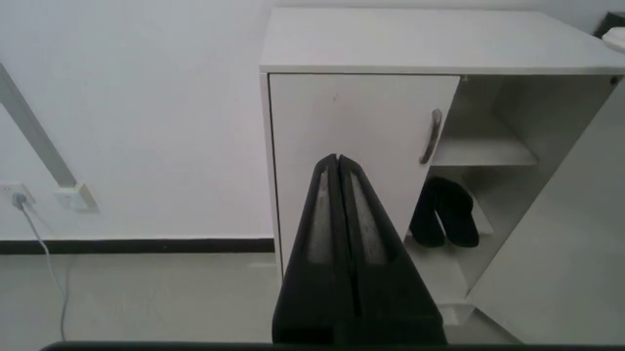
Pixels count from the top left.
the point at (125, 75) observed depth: 0.664 m
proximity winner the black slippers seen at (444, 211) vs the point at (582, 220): The point at (582, 220)
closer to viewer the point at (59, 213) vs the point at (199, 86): The point at (199, 86)
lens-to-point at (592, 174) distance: 0.501 m
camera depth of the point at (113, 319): 0.911 m
